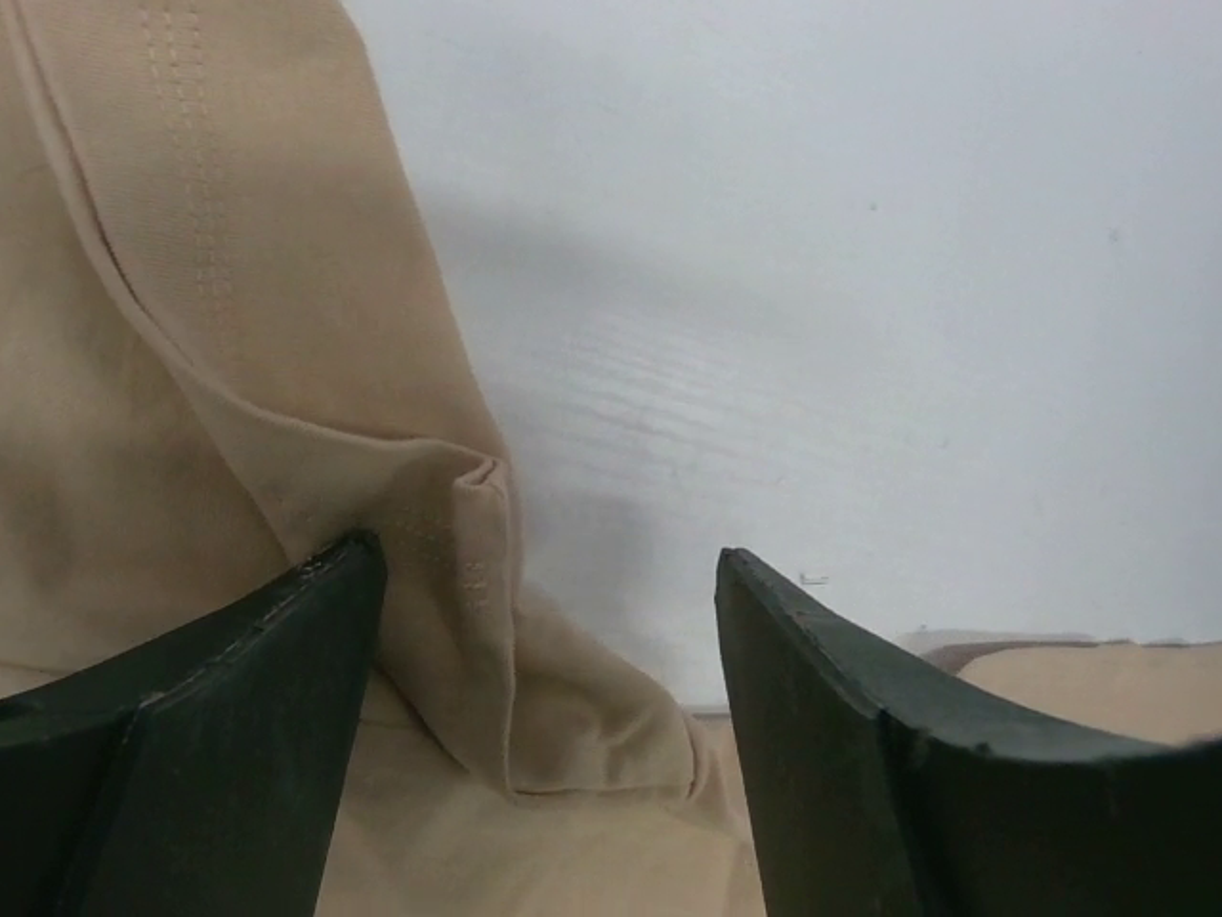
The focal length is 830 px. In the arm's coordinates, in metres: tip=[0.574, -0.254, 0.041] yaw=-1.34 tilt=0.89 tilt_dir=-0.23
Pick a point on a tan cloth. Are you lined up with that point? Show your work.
Tan cloth: at (119, 371)
Going straight down, the gripper lands at: (522, 553)
Error right in the image: about -0.066 m
Error up in the image: about 0.034 m
Image right, in the arm's axes = (cos(yaw), sin(yaw)) = (cos(-1.34), sin(-1.34)) = (0.229, -0.973)
Image up, in the arm's axes = (-sin(yaw), cos(yaw)) = (0.973, 0.229)
Move = error right * image right + error up * image up = -0.066 * (0.229, -0.973) + 0.034 * (0.973, 0.229) = (0.018, 0.072) m
Goal = tip + move = (0.574, -0.254) + (0.018, 0.072) = (0.592, -0.182) m
Length of the move = sqrt(0.018^2 + 0.072^2) = 0.074 m
Lined up (within 0.02 m)? 0.074 >= 0.02, so no
